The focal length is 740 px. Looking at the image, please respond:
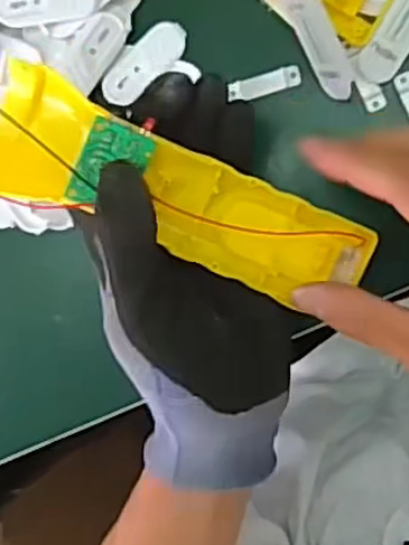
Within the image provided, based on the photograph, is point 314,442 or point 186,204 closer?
point 186,204

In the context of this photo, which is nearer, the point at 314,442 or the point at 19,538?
the point at 314,442

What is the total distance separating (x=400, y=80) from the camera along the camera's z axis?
1.134 ft

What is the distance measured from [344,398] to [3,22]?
0.30 meters

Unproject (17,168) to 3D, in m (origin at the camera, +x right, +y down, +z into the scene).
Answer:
(-0.075, -0.042, 0.303)

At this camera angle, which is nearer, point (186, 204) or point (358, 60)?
point (186, 204)

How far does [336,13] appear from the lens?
342 mm

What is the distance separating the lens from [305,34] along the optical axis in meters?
0.33

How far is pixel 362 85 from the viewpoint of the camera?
0.35 metres

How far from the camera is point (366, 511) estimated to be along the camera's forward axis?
43.3cm

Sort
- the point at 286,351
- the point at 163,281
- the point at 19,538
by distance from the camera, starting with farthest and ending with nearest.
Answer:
the point at 19,538 → the point at 286,351 → the point at 163,281

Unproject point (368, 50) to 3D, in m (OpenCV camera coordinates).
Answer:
(0.077, -0.104, 0.341)

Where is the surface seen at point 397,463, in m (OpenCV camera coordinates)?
(0.115, 0.114, 0.434)

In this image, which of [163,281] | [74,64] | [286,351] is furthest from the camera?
[74,64]

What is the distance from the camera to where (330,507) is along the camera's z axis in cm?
44.6

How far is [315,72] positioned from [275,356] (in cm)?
13.9

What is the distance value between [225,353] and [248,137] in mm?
97

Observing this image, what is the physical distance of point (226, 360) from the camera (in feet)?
0.96

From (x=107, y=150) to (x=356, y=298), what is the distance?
0.369ft

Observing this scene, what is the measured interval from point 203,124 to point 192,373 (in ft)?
0.34

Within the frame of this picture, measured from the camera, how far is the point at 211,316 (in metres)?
0.29

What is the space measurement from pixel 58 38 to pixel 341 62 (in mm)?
137

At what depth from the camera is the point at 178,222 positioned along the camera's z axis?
0.31 meters
